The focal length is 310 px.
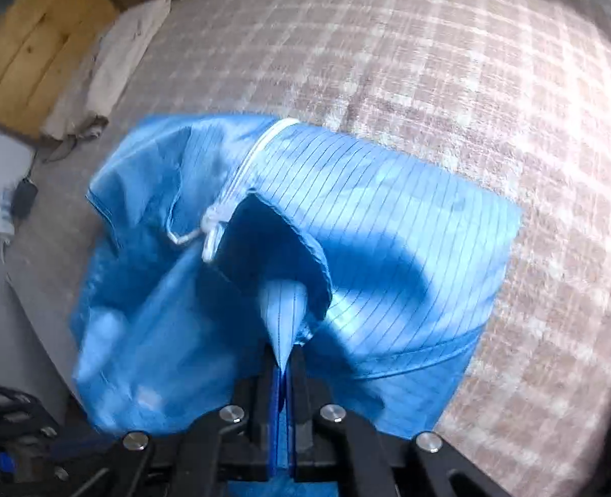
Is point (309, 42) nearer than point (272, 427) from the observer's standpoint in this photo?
No

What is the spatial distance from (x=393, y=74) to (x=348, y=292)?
18.8cm

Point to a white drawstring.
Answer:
[226, 201]

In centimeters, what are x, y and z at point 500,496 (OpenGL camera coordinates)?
(4.3, -5.1, -4.1)

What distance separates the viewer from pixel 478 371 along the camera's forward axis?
156 millimetres

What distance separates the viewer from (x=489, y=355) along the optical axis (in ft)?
0.512

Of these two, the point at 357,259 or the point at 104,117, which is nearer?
the point at 357,259

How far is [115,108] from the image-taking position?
322 mm

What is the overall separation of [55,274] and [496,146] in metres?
0.466

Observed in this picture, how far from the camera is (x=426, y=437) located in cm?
6.3

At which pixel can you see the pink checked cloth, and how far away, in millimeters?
[460,59], 200 millimeters

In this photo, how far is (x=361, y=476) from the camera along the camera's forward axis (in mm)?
52

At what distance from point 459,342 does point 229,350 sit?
10.0 centimetres

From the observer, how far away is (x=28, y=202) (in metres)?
0.373

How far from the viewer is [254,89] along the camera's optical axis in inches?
9.86

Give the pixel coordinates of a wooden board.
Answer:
[29, 48]

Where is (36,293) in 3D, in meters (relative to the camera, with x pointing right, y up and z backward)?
(-0.368, -0.055, -0.308)

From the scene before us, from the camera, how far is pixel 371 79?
21.8 centimetres

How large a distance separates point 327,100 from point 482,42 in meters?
0.156

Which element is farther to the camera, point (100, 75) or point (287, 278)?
point (100, 75)
